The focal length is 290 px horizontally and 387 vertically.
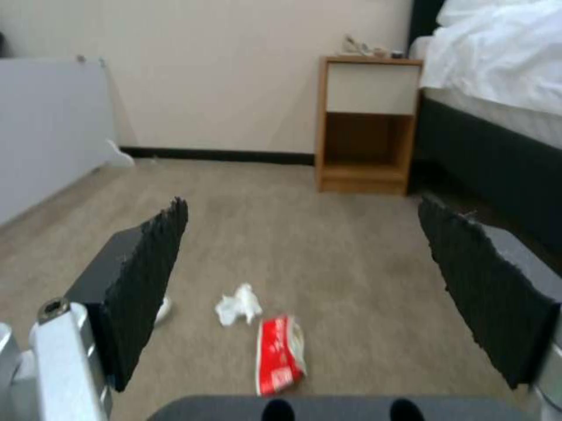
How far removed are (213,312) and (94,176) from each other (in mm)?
1041

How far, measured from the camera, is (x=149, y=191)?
4.098 ft

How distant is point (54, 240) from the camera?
93.3 cm

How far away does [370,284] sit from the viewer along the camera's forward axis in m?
0.80

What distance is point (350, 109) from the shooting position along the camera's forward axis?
1.18m

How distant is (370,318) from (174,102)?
4.213 feet

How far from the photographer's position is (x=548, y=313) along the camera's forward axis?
0.07m

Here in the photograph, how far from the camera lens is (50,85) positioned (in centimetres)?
113.4

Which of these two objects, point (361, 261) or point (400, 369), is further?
point (361, 261)

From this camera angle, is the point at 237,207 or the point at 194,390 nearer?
the point at 194,390

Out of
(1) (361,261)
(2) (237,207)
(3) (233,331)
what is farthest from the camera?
(2) (237,207)

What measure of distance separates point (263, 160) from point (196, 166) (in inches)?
14.14

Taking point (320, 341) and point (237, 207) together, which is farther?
point (237, 207)

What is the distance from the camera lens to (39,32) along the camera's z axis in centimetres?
143.4

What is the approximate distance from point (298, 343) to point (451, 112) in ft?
2.56

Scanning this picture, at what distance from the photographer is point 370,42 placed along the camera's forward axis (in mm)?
1354

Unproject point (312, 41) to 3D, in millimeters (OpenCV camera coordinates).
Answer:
(142, -599, 1366)

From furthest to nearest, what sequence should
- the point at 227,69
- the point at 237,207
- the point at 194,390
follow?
the point at 227,69, the point at 237,207, the point at 194,390

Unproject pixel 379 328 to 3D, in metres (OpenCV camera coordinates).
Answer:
(0.228, 0.213, 0.670)

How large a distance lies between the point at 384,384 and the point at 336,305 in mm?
196

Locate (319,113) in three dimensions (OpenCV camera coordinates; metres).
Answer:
(0.167, -0.320, 1.278)

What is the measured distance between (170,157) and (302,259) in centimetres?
104.2

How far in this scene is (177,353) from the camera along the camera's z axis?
1.978 feet
